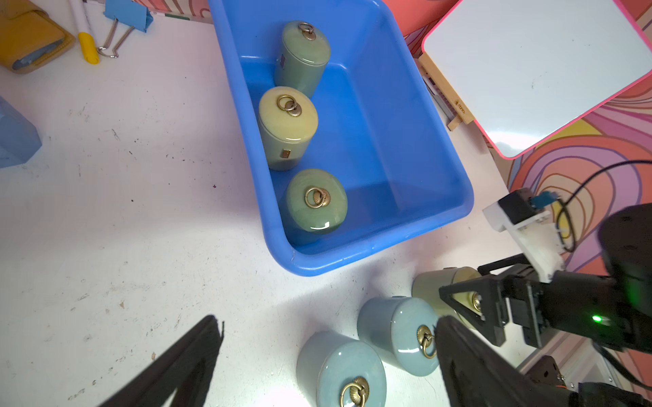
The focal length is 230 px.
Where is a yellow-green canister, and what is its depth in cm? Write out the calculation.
Position in the image: (313, 204)
Edge pixels: (304, 169), (321, 235)
Size in pixels = √((321 − 304)² + (235 − 169)²) = 68 px
True size ≈ 7.7 cm
Distance = focal length × true size / size in pixels = 230 × 7.7 / 68 = 26.0 cm
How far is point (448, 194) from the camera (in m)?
0.358
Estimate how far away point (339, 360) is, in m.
0.228
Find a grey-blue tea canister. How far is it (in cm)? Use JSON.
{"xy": [397, 321], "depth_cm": 26.9}
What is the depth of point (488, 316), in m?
0.249
